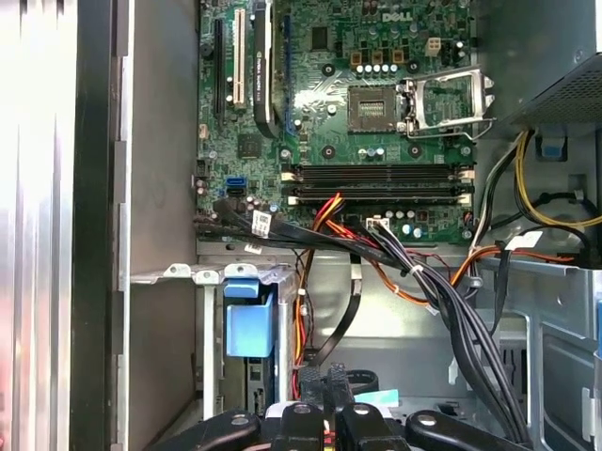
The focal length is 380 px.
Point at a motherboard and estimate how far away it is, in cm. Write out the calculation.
Pixel: (306, 80)
Edges: (199, 115), (468, 123)
Size in pixels = sqrt((468 - 199)**2 + (123 - 115)**2) = 269 px
Actual size ~ 23.4 cm
Depth = focal length * actual size / size in pixels = 380 * 23.4 / 269 = 33.1 cm
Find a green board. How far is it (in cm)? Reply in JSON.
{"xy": [324, 33], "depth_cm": 33.4}
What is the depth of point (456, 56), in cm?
32.2
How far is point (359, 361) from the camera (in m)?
0.34
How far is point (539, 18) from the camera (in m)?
0.23
